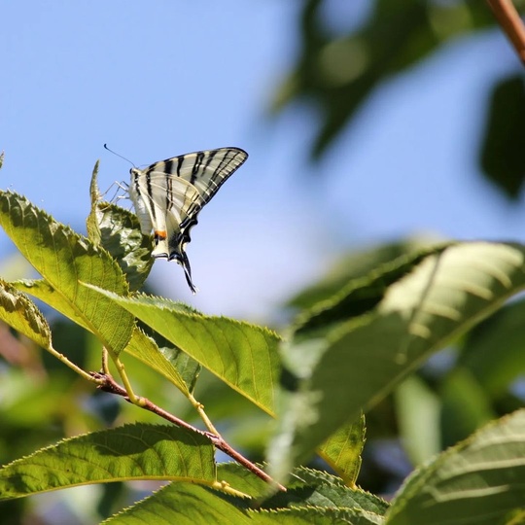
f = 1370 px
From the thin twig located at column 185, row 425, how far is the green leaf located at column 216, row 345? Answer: 0.026 m
